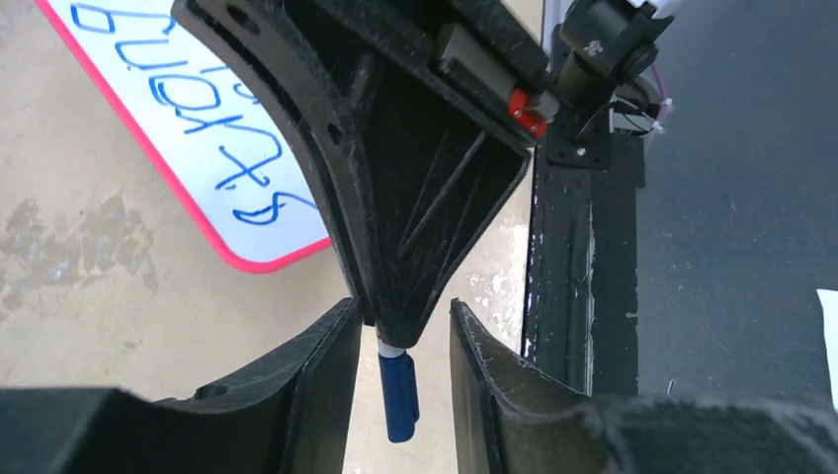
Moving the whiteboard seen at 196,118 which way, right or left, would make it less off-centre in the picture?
right
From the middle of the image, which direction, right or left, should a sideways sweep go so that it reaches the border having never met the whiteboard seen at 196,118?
right
